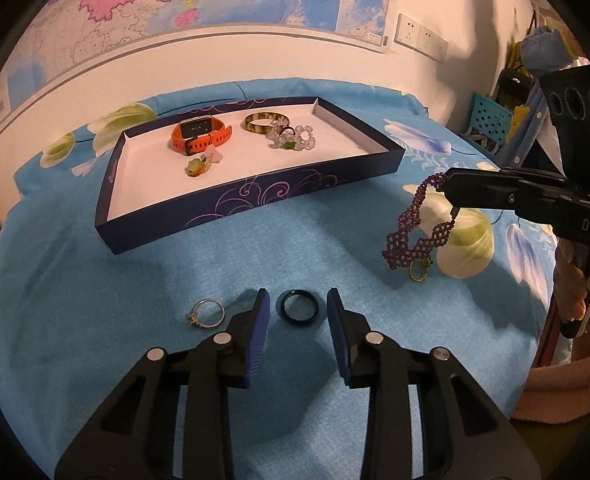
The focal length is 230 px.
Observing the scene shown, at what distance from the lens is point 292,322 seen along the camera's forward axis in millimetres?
119

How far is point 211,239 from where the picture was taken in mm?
152

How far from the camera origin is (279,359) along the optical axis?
106 mm

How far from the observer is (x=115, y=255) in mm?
130

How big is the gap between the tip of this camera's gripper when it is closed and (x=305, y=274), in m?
0.018

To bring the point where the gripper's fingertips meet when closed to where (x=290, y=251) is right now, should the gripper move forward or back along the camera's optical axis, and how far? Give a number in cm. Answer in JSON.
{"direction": "forward", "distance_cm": 2.2}

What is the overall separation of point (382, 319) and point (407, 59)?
0.633 meters

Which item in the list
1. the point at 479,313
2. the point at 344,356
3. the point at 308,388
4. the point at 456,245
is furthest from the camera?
the point at 456,245

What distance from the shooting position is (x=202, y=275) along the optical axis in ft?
0.436

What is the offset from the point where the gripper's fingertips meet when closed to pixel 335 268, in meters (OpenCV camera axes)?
(0.026, -0.015, 0.018)

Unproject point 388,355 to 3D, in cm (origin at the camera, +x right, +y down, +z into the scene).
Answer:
(3.1, 4.0, 6.5)

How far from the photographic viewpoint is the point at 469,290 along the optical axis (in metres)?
0.144

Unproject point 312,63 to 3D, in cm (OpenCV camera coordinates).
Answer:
(3.0, -33.6, 34.3)

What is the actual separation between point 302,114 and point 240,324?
0.329 metres

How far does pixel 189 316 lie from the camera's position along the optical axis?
11.3cm

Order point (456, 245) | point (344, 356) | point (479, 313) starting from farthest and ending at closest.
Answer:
point (456, 245) → point (479, 313) → point (344, 356)

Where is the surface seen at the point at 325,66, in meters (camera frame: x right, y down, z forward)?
(0.058, -0.344, 0.357)

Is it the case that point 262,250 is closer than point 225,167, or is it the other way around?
point 262,250

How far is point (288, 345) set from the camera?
112 millimetres

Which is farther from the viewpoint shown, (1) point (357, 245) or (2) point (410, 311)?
(1) point (357, 245)

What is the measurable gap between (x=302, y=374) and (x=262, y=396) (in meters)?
0.024

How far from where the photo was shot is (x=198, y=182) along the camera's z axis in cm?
18.8

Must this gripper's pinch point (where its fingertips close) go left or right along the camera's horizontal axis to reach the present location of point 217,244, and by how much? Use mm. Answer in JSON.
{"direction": "left", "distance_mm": 55}

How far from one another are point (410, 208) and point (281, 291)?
0.092m

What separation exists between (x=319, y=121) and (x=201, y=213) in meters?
0.246

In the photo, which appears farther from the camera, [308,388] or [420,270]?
[420,270]

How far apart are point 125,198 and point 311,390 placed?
0.214 m
